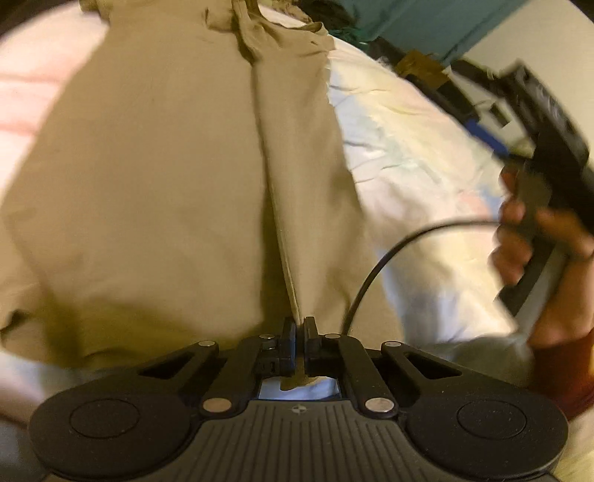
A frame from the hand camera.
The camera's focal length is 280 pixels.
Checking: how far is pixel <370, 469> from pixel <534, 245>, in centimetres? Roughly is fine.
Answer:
22 centimetres
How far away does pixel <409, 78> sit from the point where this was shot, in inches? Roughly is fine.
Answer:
42 inches
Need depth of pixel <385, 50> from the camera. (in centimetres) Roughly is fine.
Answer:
139 centimetres
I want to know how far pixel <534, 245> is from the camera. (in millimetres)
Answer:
159 millimetres
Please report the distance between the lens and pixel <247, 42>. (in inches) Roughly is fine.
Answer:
11 inches
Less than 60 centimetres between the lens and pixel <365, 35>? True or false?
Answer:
False
